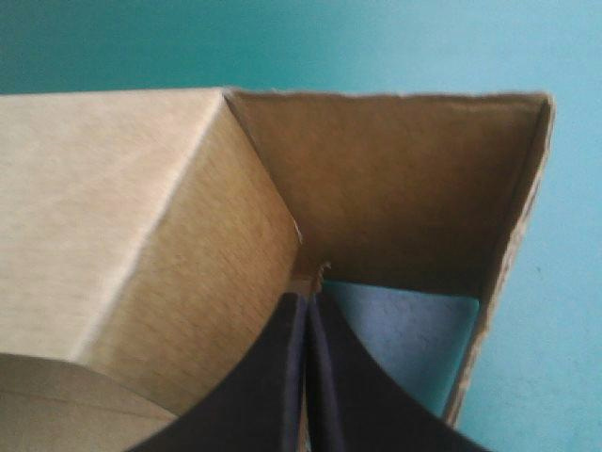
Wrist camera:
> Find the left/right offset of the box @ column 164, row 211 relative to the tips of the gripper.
Left: 1.6 inches.
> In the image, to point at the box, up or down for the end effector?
Up.
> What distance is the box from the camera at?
5.3 inches.
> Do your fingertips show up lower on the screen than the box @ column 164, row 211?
Yes.
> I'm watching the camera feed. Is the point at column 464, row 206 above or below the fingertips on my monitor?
Above.
